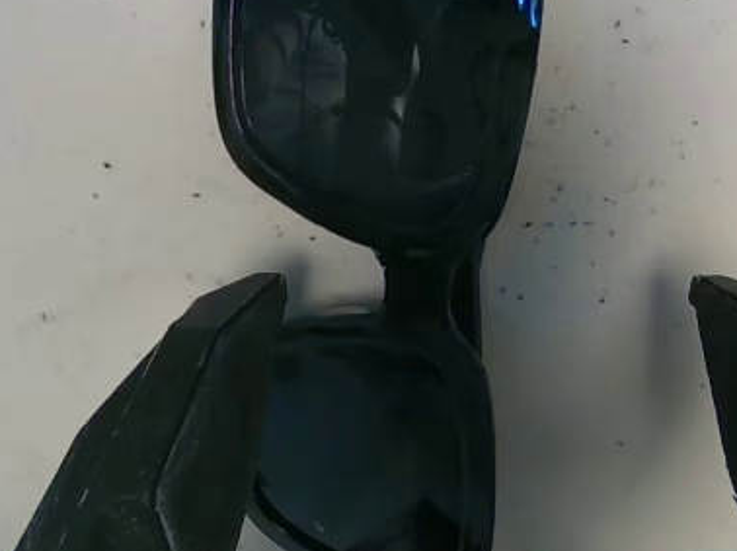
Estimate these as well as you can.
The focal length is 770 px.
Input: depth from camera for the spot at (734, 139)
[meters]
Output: 0.136
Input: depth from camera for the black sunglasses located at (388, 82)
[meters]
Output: 0.115
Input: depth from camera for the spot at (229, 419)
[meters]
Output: 0.100
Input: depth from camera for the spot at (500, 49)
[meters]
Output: 0.113
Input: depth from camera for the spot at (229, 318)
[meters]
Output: 0.106
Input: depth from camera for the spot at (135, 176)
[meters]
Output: 0.135
